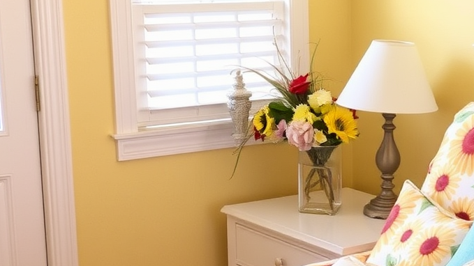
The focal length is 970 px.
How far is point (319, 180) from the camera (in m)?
3.46
